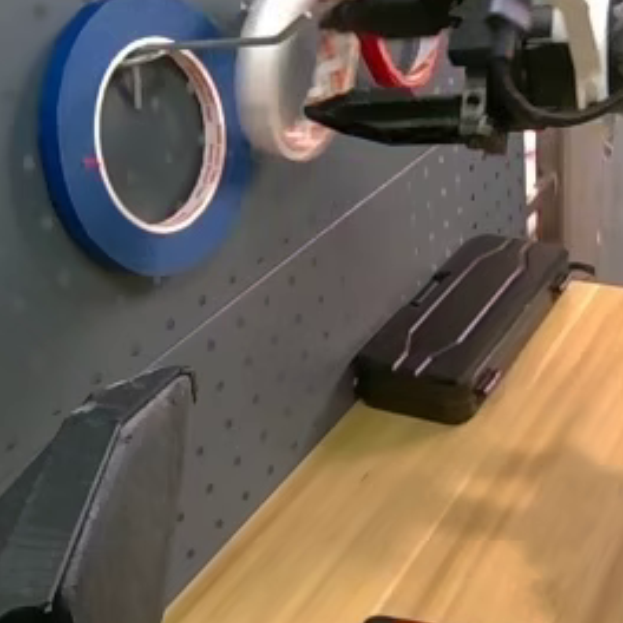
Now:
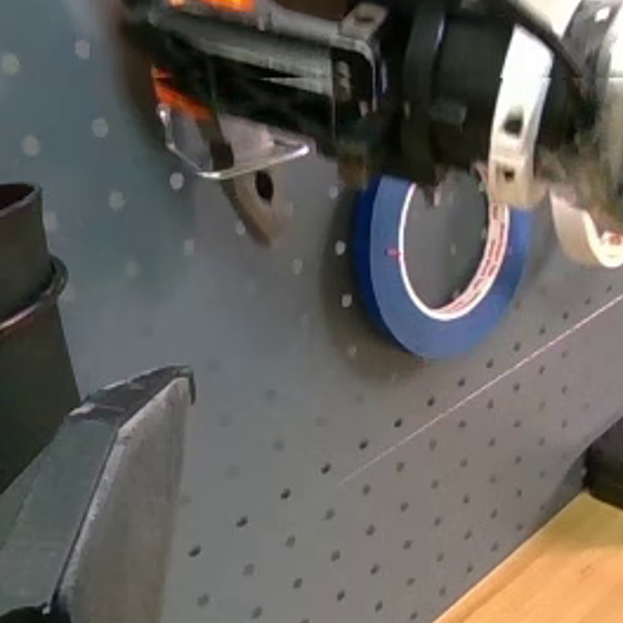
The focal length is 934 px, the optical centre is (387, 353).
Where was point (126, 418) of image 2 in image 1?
on the gripper
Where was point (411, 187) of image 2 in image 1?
[103, 84]
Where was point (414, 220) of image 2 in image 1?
[113, 126]
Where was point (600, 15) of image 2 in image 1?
moved
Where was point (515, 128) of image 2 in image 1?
moved
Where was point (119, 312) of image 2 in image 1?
out of view
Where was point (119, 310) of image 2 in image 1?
out of view
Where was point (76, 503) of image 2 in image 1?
on the gripper
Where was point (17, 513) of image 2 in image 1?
on the gripper
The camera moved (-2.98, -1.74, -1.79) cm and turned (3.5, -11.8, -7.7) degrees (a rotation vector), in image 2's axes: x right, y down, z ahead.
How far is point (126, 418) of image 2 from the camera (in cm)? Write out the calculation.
Same point in image 1: it moves with the camera, so can't triangulate
Depth: about 10.5 cm
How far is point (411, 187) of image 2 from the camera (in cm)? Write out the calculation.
Same point in image 1: (103, 84)
Lens distortion: small
Without the rotation = (103, 84) rotated by (-3.5, 11.8, 7.7) degrees = (338, 132)
Shift in x = 338 - 411 = -73 px
Pixels from centre = 338 - 387 = -49 px
Depth = (focal length * move right - pixels from centre * move ahead) / shift = (934 * (-2.98) - (-49) * (-1.79)) / (-73) = (-2783.32 - 87.71) / (-73) = -2871.03 / (-73) = 39.3 cm
